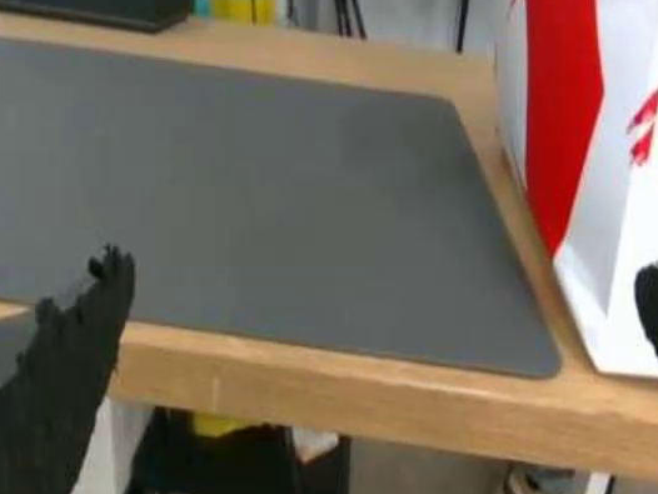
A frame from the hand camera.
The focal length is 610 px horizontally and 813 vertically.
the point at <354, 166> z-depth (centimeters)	41.5
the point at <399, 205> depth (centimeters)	36.4
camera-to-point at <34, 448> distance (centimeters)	9.0
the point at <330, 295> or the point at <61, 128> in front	point at <330, 295>
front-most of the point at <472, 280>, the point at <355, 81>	point at <472, 280>
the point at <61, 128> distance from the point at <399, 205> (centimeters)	23.7
